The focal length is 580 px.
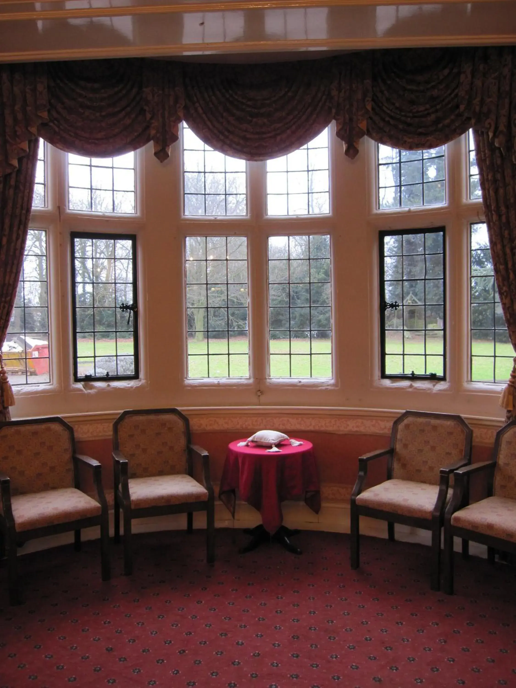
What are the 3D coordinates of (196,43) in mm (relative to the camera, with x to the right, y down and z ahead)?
(-404, -1987, 3861)

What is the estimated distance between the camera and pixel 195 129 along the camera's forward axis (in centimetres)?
455

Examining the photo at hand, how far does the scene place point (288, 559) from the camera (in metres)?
4.15

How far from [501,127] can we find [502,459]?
2.25 meters

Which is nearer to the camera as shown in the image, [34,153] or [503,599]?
[503,599]

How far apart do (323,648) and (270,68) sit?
405cm

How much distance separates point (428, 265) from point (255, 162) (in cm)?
167

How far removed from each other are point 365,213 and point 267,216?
32.5 inches

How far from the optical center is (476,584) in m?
3.70

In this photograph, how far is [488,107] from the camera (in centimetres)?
404

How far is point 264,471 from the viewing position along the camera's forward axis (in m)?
4.18

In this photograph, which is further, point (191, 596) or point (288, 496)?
point (288, 496)

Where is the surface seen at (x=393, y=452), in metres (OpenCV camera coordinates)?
(1.01, 0.81, 4.38)

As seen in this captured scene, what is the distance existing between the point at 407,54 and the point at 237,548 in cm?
386

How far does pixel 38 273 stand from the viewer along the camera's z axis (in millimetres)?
4652

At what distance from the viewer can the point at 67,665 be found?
2873 mm

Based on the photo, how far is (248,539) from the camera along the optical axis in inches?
178

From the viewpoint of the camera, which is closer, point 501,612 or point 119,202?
point 501,612

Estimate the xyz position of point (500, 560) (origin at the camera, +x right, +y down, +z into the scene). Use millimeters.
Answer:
(1671, 1495, 4035)

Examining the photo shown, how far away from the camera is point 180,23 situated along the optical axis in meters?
3.59

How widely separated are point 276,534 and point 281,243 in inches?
93.1
